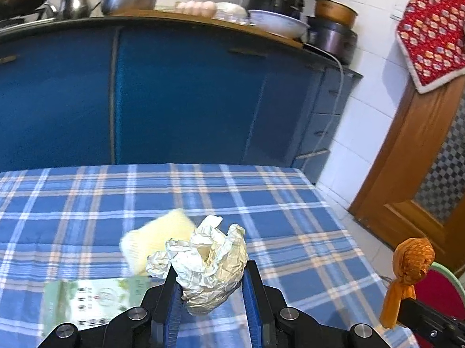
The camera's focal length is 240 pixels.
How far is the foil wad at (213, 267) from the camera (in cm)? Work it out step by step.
True size ≈ 3.3 cm
Edge pixels: (185, 240), (235, 288)
Size in the image = √((235 − 185)² + (288 − 240)²) = 69 px
Distance from the camera = focal length × true size ÷ size in the image = 240 × 3.3 ÷ 69 = 11.5 cm
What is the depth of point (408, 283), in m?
0.116
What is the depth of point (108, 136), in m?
0.512
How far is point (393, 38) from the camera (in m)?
0.784
